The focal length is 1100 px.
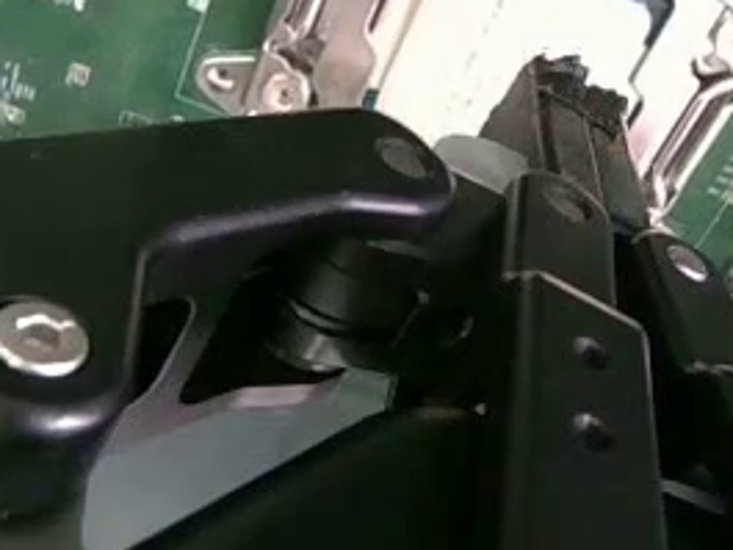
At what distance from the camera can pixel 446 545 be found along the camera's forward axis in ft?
0.260

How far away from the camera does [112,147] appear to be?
3.81 inches

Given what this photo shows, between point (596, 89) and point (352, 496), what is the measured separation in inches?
3.85

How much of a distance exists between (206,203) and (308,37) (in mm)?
106

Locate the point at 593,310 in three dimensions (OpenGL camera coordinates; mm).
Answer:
(21, -3, -101)

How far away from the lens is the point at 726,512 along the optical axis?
0.092 metres

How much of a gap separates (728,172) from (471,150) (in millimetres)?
91

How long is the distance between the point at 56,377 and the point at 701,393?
0.194ft

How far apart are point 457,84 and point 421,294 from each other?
89 mm

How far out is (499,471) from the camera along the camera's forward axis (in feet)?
0.261

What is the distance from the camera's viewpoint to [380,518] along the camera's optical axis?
8.0cm

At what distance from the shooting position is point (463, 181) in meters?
0.125

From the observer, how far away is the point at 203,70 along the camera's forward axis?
20.9 centimetres

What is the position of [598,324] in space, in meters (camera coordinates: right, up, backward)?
(0.021, -0.004, -0.099)

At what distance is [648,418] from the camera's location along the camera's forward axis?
90mm

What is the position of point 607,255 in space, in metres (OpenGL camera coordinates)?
(0.026, 0.002, -0.116)

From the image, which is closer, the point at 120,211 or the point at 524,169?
the point at 120,211

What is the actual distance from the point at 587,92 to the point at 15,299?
4.08 inches

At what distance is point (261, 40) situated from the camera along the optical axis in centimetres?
20.4
